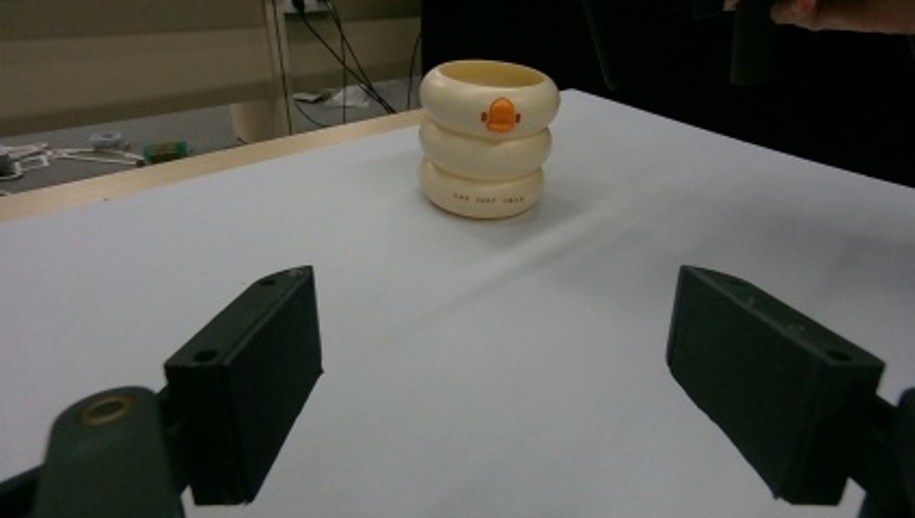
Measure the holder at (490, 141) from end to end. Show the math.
Real size ≈ 13.0 cm
Edge pixels: (489, 61), (489, 219)
Size in the image = 219 − 61 = 158 px
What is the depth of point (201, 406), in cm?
6.4
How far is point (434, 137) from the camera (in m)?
0.342
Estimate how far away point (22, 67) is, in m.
1.226
